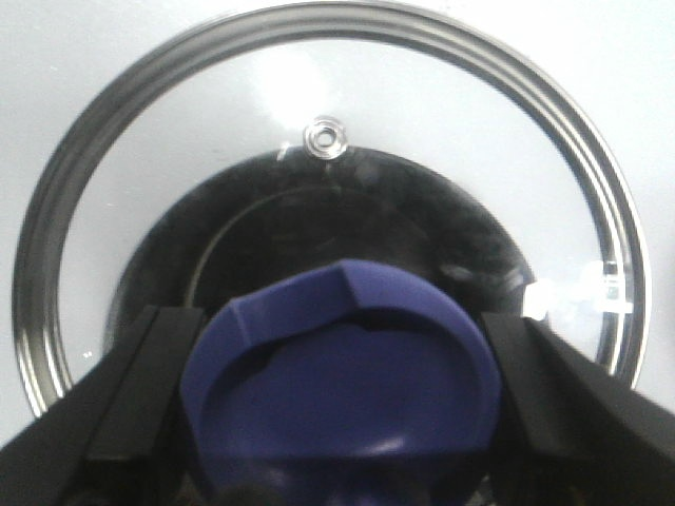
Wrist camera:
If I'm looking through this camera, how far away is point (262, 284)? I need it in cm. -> It's 21.2 cm away.
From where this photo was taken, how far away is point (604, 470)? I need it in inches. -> That's 2.9 in.
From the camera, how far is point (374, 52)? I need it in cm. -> Somewhere near 26.8 cm.
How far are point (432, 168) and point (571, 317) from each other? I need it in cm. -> About 11.0 cm apart.
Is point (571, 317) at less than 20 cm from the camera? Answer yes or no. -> no
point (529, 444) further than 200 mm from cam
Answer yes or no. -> no
